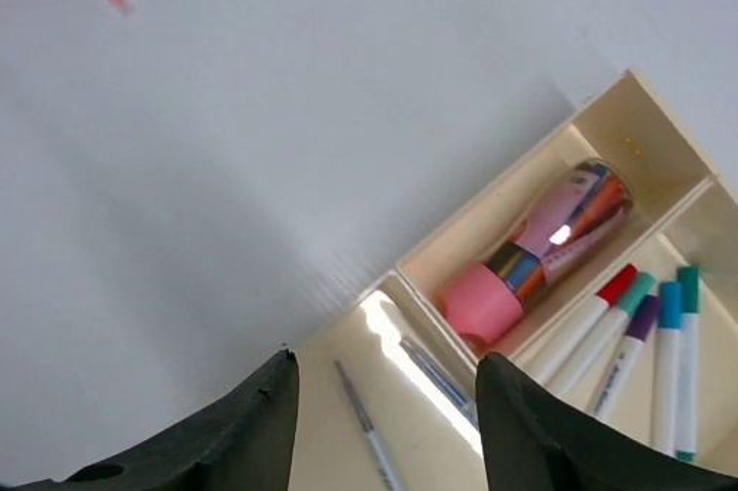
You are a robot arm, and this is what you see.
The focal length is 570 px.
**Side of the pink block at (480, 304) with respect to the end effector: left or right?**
right

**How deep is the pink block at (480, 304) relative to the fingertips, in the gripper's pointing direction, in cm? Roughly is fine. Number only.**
11

